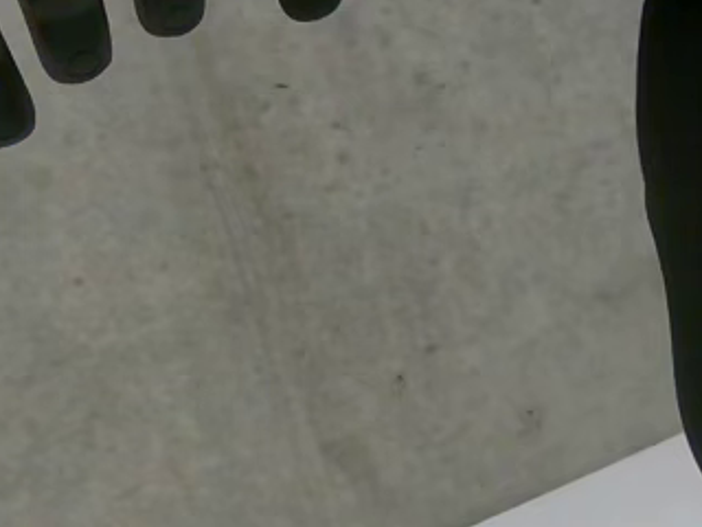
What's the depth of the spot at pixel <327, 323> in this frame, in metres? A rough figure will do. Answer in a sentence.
The estimated depth of the spot at pixel <327, 323> from the camera is 0.75 m.

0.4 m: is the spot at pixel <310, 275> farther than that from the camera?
yes

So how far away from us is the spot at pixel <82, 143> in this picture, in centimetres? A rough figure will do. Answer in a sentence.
The range from the camera to the spot at pixel <82, 143> is 70 cm.

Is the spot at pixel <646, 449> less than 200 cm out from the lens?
yes

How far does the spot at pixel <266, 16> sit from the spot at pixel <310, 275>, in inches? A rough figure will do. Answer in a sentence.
The actual distance between the spot at pixel <310, 275> and the spot at pixel <266, 16> is close to 9 in.

